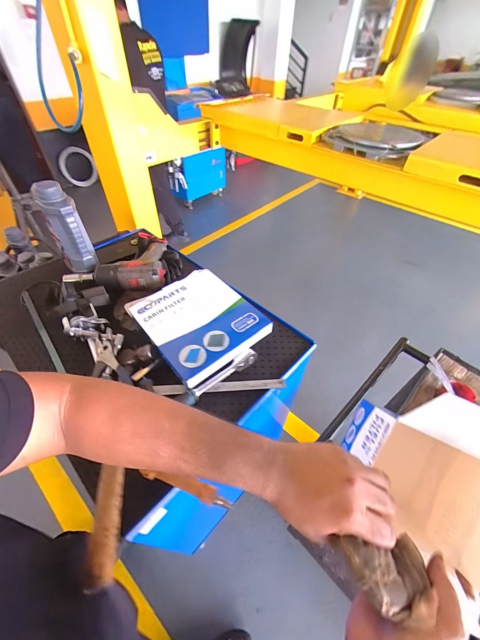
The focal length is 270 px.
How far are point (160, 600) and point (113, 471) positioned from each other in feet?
3.470

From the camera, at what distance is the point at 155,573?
1.056 metres

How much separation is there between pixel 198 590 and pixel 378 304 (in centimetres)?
203.7

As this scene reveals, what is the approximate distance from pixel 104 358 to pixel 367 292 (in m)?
2.181

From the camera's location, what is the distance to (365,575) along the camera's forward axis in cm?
23.5

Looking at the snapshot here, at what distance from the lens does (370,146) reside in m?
1.030

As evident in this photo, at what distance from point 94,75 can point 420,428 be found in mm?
1474

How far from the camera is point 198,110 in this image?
1.470m

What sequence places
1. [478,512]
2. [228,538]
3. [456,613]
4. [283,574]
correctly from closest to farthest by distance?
[456,613]
[478,512]
[283,574]
[228,538]

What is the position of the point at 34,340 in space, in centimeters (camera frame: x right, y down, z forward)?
(-44.6, 4.4, 58.5)

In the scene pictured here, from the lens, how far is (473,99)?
188.7 cm

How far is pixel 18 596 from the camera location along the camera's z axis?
0.230 m

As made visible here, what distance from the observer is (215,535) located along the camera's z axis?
1148mm

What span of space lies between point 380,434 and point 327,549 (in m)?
1.053

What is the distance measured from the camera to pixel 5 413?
0.236m

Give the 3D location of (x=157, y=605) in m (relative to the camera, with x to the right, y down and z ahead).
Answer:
(-0.303, 1.050, 0.993)

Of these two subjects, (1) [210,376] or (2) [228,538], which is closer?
(1) [210,376]

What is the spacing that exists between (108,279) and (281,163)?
3.737 ft

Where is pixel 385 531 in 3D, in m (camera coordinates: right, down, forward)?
(0.132, 0.194, 0.246)

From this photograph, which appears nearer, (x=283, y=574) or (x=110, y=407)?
(x=110, y=407)

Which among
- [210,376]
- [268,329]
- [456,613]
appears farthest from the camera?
[268,329]

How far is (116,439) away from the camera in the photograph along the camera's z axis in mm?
272

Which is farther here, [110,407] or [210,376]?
[210,376]
